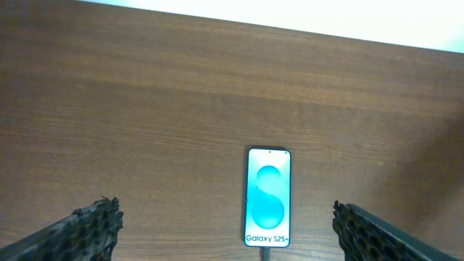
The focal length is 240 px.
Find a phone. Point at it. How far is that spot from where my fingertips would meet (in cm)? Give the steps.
Where the fingertips would meet: at (230, 214), depth ≈ 9.5 cm
Phone: at (270, 160), depth ≈ 40.2 cm
Forward = object depth − fingertip depth = 40.2 − 9.5 = 30.7 cm
Right of the fingertips ≈ 6.5 cm
Down from the fingertips ≈ 1.7 cm
Distance = √(forward² + right² + down²) = √(30.7² + 6.5² + 1.7²) = 31.4 cm
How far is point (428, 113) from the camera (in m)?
0.466
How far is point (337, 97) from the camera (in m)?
0.450
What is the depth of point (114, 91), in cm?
40.5
